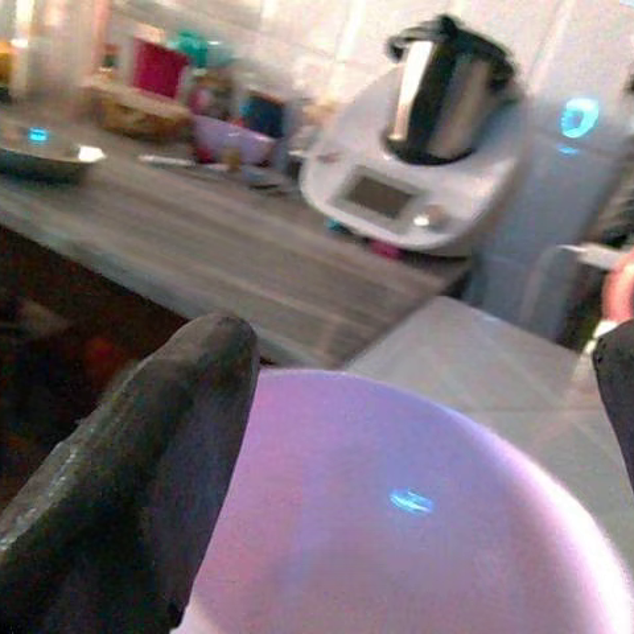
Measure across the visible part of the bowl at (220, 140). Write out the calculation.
True size ≈ 13.3 cm
Opposite edges: (194, 133), (269, 154)
Size in pixels = √((269 - 194)² + (154 - 133)²) = 78 px
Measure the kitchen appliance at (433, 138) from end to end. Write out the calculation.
True size ≈ 30.5 cm
Opposite edges: (369, 235), (495, 45)
Size in pixels = √((495 - 369)² + (235 - 45)²) = 228 px
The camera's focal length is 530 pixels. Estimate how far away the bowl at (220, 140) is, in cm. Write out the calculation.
Distance from the camera = focal length × true size / size in pixels = 530 × 13.3 / 78 = 90.4 cm
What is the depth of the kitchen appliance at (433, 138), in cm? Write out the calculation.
Distance from the camera = focal length × true size / size in pixels = 530 × 30.5 / 228 = 70.9 cm
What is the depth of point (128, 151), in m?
0.79
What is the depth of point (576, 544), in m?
0.17
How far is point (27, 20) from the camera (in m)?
0.78
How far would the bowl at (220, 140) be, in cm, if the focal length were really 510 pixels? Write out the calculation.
Distance from the camera = focal length × true size / size in pixels = 510 × 13.3 / 78 = 87.0 cm
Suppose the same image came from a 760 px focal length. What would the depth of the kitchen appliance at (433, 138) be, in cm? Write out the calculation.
Distance from the camera = focal length × true size / size in pixels = 760 × 30.5 / 228 = 101.7 cm
